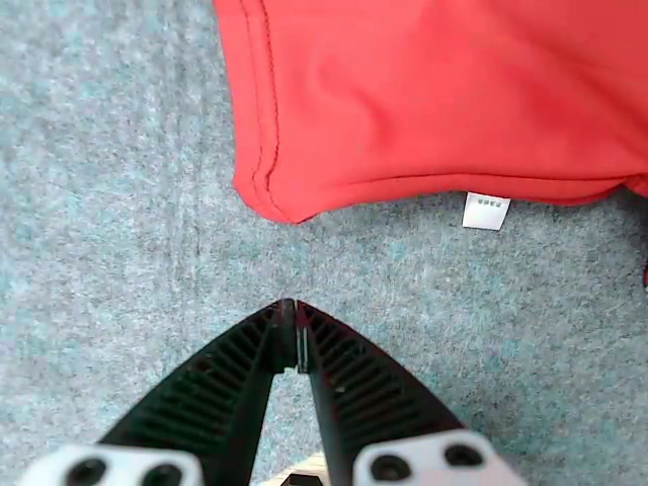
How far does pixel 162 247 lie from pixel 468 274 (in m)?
0.126

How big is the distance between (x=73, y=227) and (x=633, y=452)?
267 mm

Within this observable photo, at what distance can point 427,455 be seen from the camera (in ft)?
0.244

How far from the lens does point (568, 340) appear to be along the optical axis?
0.197m

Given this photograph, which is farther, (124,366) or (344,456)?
(124,366)

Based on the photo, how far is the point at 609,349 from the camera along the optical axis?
0.647 feet

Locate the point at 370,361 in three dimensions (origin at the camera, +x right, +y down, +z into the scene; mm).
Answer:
(13, 27, 102)

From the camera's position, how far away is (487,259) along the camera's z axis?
0.616 ft

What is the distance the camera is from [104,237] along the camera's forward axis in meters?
0.189

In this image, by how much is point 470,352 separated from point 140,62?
0.176 m

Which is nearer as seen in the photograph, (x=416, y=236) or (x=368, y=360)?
(x=368, y=360)

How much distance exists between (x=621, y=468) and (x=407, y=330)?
0.125 metres

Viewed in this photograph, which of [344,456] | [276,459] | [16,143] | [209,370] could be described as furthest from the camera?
[276,459]

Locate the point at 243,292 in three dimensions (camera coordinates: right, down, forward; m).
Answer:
(-0.028, 0.023, 0.193)

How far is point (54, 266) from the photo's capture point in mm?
193

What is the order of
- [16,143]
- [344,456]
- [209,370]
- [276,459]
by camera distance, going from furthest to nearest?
[276,459] → [16,143] → [209,370] → [344,456]

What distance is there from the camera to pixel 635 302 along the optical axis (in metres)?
0.191

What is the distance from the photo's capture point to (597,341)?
196 mm

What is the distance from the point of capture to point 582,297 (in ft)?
0.626

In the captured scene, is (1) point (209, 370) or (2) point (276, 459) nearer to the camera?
(1) point (209, 370)

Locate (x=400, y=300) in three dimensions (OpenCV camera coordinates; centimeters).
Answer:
(3.7, 2.6, 19.3)

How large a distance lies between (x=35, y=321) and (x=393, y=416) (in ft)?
0.580

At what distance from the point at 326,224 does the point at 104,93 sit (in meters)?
0.097
